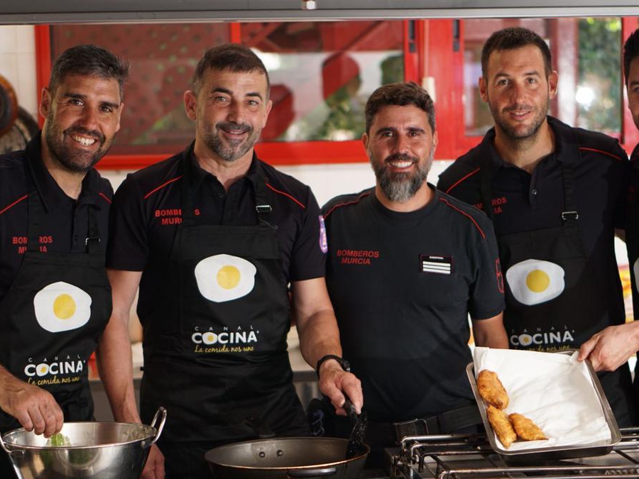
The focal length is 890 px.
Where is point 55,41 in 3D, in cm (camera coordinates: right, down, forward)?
(-134, -101, 461)

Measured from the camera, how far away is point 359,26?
15.4ft

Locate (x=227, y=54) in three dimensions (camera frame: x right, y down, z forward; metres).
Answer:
(-0.26, -0.53, 2.58)

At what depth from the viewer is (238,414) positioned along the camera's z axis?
2495 mm

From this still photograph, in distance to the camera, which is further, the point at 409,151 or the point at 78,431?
the point at 409,151

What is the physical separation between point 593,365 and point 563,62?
9.89 feet

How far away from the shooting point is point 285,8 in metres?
2.04

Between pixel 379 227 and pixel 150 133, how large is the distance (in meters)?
2.37

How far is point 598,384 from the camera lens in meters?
2.04

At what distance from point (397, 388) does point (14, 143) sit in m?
2.78

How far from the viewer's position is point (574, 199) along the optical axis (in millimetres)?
2753

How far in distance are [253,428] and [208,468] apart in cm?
16

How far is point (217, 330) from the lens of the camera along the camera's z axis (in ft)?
8.15

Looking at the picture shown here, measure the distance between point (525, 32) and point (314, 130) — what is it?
201 cm

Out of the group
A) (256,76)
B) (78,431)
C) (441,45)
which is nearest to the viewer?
(78,431)

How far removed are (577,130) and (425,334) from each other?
926 mm

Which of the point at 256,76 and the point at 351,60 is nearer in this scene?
the point at 256,76

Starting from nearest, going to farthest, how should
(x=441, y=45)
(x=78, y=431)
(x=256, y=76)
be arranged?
(x=78, y=431) → (x=256, y=76) → (x=441, y=45)

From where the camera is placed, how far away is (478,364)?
6.95ft

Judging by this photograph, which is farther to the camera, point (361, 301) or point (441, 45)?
point (441, 45)

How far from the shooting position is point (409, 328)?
2.58 meters

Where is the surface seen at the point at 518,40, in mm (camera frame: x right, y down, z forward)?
(627, -628, 2799)

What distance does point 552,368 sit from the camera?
2.12 metres
